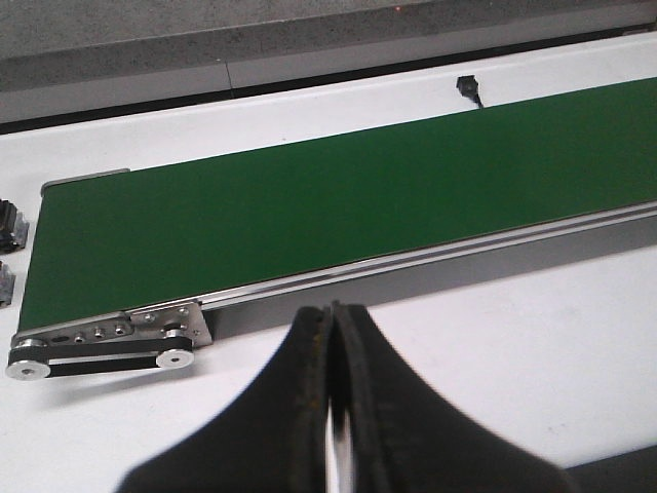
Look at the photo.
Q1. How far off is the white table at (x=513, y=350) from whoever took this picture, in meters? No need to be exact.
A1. 0.41 m

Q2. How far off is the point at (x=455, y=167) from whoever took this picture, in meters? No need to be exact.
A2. 0.45 m

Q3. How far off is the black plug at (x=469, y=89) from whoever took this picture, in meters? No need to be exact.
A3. 0.62 m

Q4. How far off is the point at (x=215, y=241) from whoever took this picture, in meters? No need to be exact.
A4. 0.41 m

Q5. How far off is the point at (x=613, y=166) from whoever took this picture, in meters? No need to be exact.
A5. 0.45 m

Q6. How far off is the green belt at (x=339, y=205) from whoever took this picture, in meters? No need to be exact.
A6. 0.43 m

